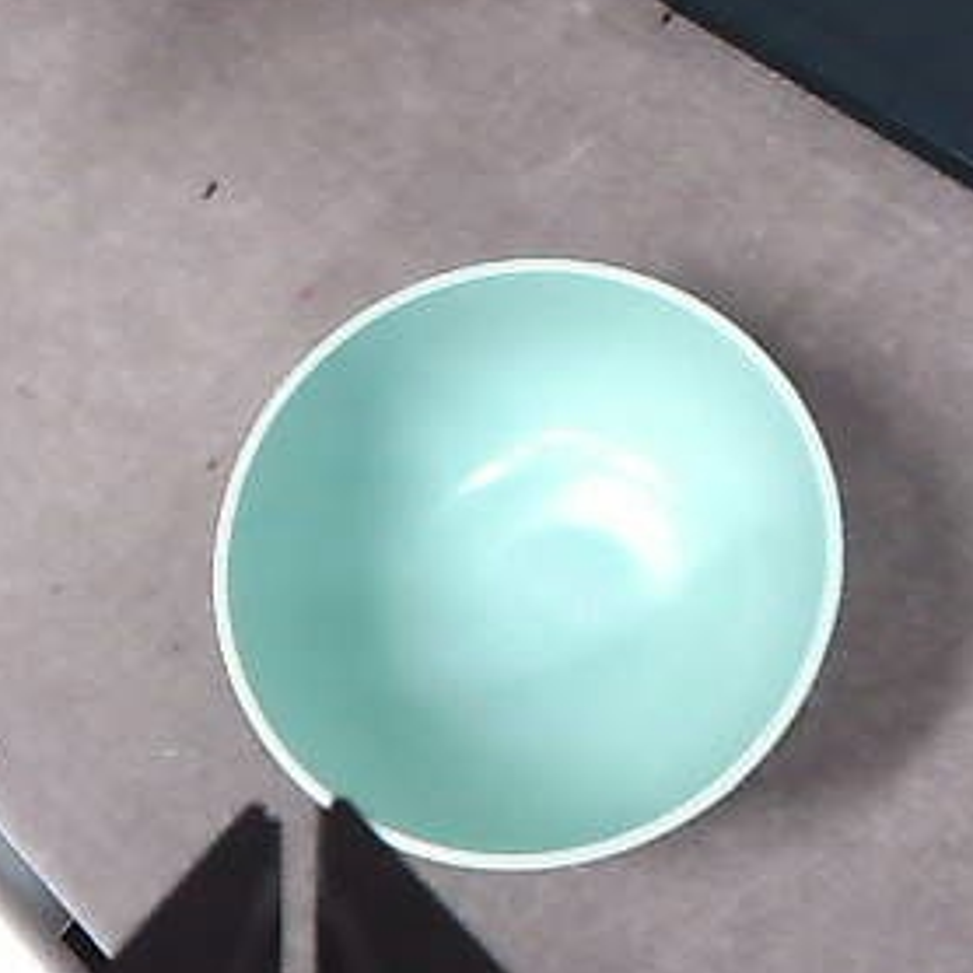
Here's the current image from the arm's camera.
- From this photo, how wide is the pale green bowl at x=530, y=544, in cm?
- About 11.9cm.
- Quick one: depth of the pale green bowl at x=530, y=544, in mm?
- About 353mm.
